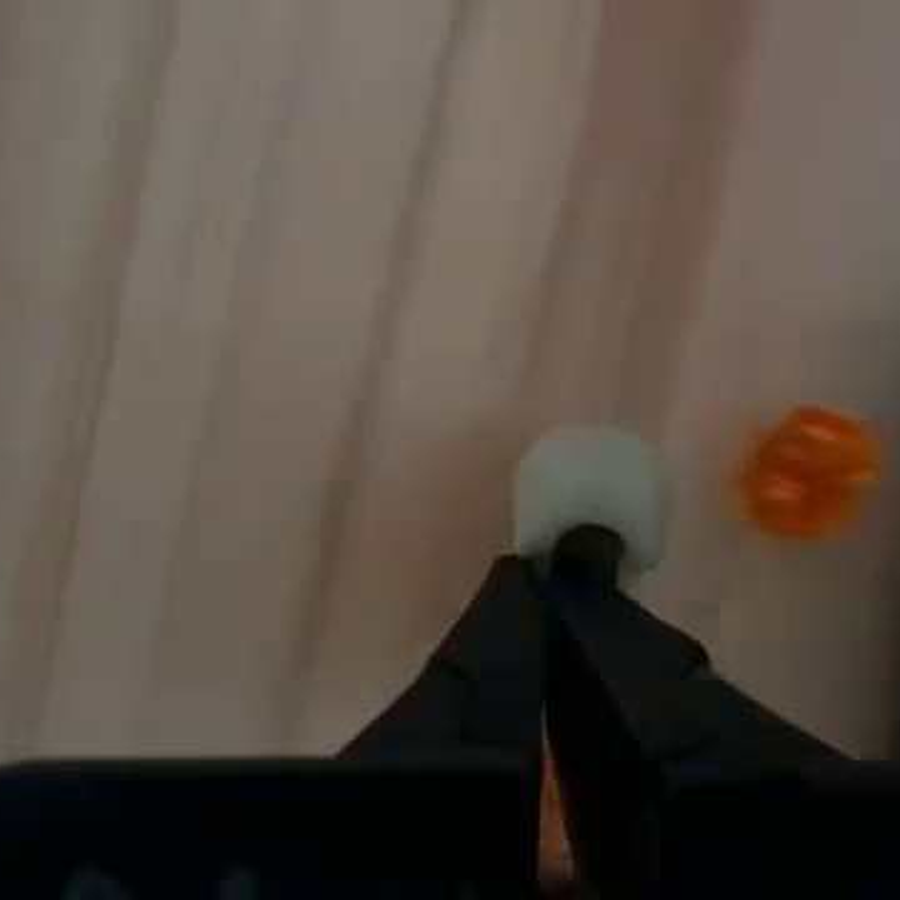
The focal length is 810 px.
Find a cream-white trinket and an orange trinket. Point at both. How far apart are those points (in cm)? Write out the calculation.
Cream-white trinket: at (588, 501), depth ≈ 10.7 cm
Orange trinket: at (811, 471), depth ≈ 13.5 cm
Offset across the image ≈ 4.1 cm
Depth offset = 13.5 − 10.7 = 2.8 cm
Distance = √(offset across the image² + depth offset²) = √(4.1² + 2.8²) = 5.0 cm
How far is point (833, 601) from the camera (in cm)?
14.7
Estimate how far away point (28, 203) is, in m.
0.109
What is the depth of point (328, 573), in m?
0.122
